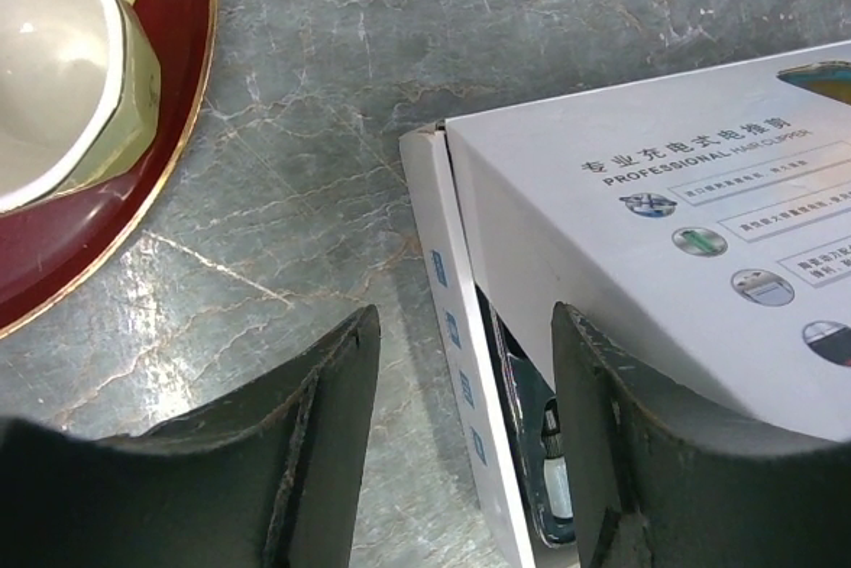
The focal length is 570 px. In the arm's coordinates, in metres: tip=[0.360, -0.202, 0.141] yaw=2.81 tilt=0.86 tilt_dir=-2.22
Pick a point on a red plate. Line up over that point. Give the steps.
Red plate: pixel (55, 242)
Spot straight below the gripper: (374, 268)
Gap right in the picture ≈ -0.125 m
Gap up in the picture ≈ 0.016 m
Picture right, in the arm's axes = (cos(yaw), sin(yaw)) = (cos(2.81), sin(2.81)) = (-0.946, 0.326)
Picture up, in the arm's axes = (-sin(yaw), cos(yaw)) = (-0.326, -0.946)
Move = gap right × picture right + gap up × picture up = -0.125 × (-0.946, 0.326) + 0.016 × (-0.326, -0.946) = (0.113, -0.056) m
New position = tip + move = (0.360, -0.202) + (0.113, -0.056) = (0.473, -0.258) m
Distance to move = √(0.113² + (-0.056)²) = 0.126 m
Lined up already (within 0.02 m)? 0.126 ≥ 0.02, so no
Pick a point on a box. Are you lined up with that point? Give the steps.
Box: pixel (728, 213)
Spot straight below the gripper: (374, 268)
Gap right in the picture ≈ 0.070 m
Gap up in the picture ≈ 0.028 m
Picture right, in the arm's axes = (cos(yaw), sin(yaw)) = (cos(2.81), sin(2.81)) = (-0.946, 0.326)
Picture up, in the arm's axes = (-sin(yaw), cos(yaw)) = (-0.326, -0.946)
Move = gap right × picture right + gap up × picture up = 0.070 × (-0.946, 0.326) + 0.028 × (-0.326, -0.946) = (-0.075, -0.004) m
New position = tip + move = (0.360, -0.202) + (-0.075, -0.004) = (0.285, -0.206) m
Distance to move = √((-0.075)² + (-0.004)²) = 0.075 m
Lined up (within 0.02 m)? 0.075 ≥ 0.02, so no
